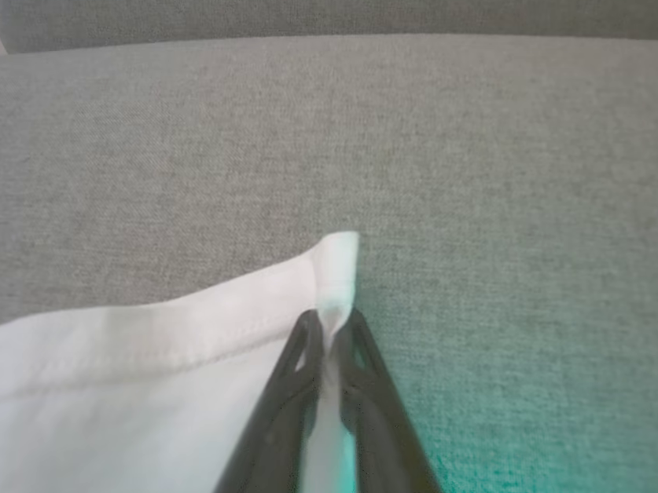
From where this photo was taken, how far away is pixel 608,450, in inches? Answer: 3 inches.
What's the distance from my viewpoint to pixel 651,200, in inches? Answer: 4 inches.
If I'm looking through this camera, how far away is pixel 477,366, in inches? Answer: 4 inches.
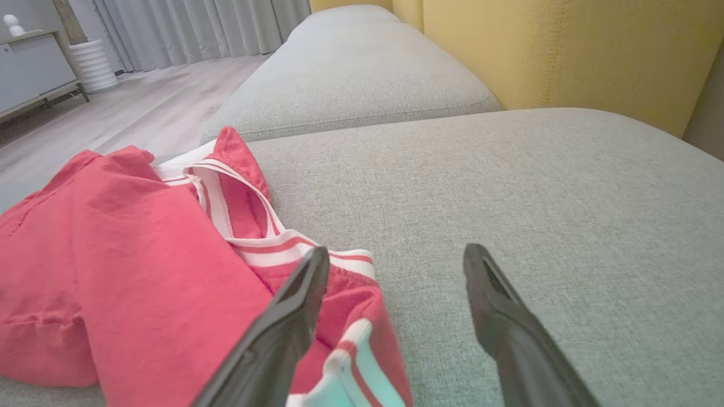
From where this photo was taken, how far away is pixel 20,377, in inches? Answer: 7 inches.
What's the distance from my viewpoint to pixel 259,282, in inches? Answer: 7 inches.
If I'm looking through this camera, how far away is pixel 18,298, in inches? Answer: 7 inches.
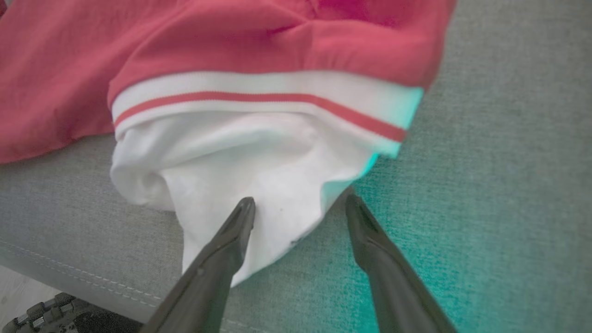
From where this photo was taken, how far away is pixel 44,214, in inches? Answer: 6 inches.
What's the distance from my viewpoint to pixel 107,248, in inches? Answer: 5 inches.
If I'm looking through this camera, how far away is pixel 46,262, in inches? Answer: 6 inches.
